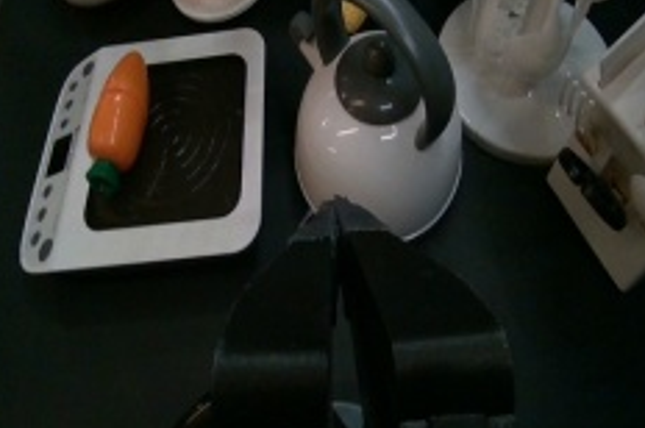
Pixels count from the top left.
Operator: Which horizontal direction in the image must a gripper holding the cleaver go to deliver it to the carrot, right or left? Return JSON.
Robot: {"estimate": "left"}
Operator: If a cursor moved straight across the picture from right to left, would it pass the kettle before the carrot? Return JSON.
Robot: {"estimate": "yes"}
Operator: Does the carrot fall short of being as far from the camera as the cleaver? Return JSON.
Robot: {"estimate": "no"}
Operator: If this photo were rotated 90 degrees clockwise, would the cleaver end up above or below the kettle? Return JSON.
Robot: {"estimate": "below"}
Operator: Suppose one were moved onto the camera's line of sight to the other, both keeping their distances. Which of the cleaver or the carrot would be blocked? Return JSON.
Robot: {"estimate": "the carrot"}
